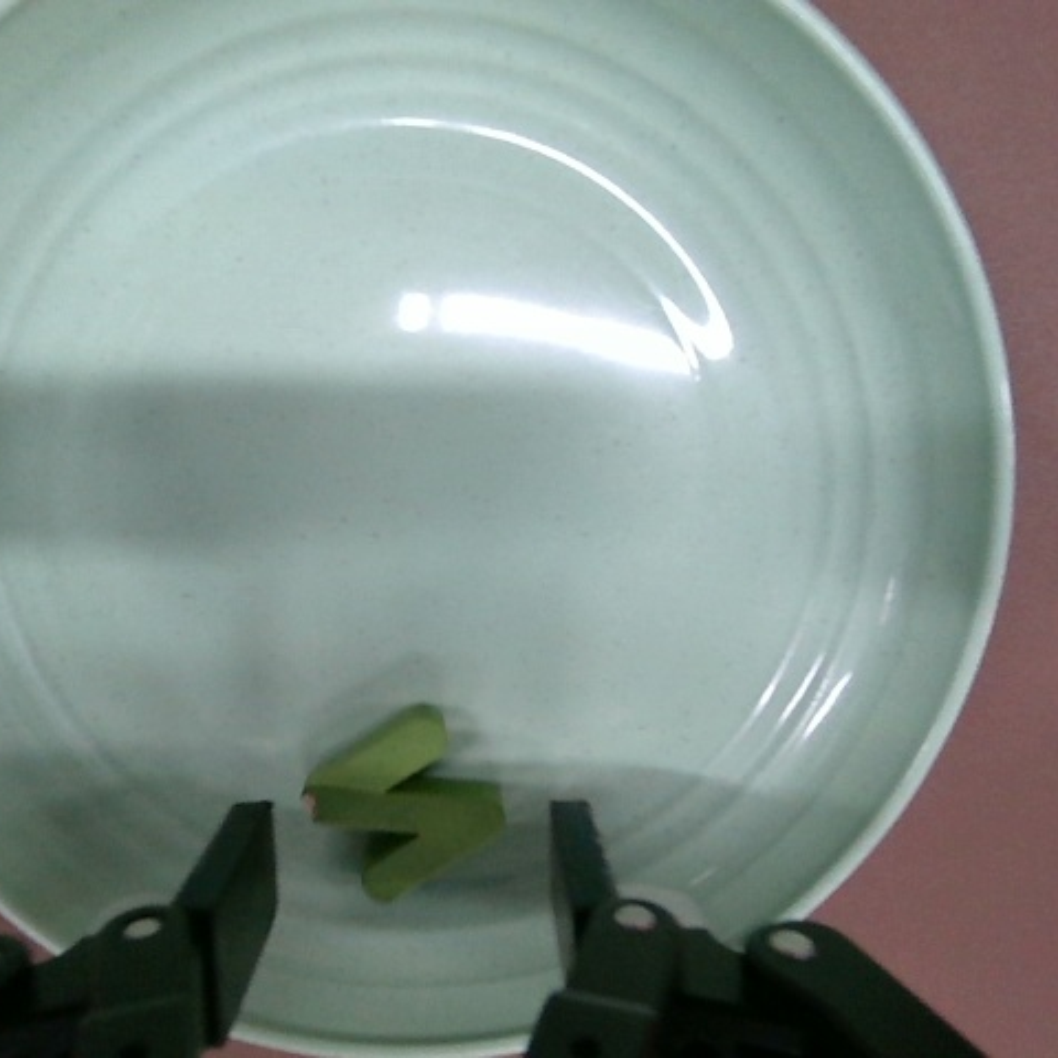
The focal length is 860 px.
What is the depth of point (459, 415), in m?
0.155
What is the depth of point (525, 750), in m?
0.165
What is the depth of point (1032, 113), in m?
0.151
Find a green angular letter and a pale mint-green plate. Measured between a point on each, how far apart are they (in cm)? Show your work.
Green angular letter: pixel (408, 801), depth ≈ 16.0 cm
Pale mint-green plate: pixel (417, 441), depth ≈ 15.6 cm
Gap in the image plane ≈ 6.7 cm
Depth gap = 16.0 - 15.6 = 0.4 cm
Straight-line distance = √(gap in the image plane² + depth gap²) = √(6.7² + 0.4²) = 6.7 cm
